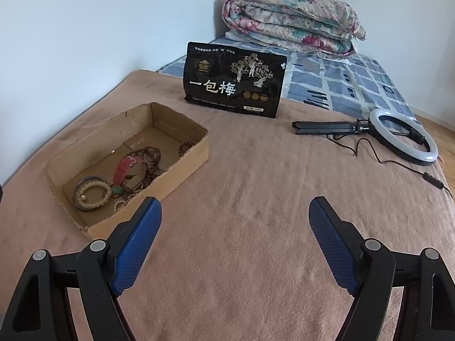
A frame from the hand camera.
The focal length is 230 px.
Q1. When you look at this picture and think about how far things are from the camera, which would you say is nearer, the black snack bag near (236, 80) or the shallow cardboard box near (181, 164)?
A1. The shallow cardboard box sits closer.

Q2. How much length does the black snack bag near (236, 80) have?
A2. It's about 23.4 centimetres long.

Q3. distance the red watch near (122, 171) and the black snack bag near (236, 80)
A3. That's roughly 32.5 centimetres.

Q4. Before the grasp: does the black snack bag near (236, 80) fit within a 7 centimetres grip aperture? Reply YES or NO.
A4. NO.

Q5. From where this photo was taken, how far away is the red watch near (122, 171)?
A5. Somewhere near 29.6 centimetres.

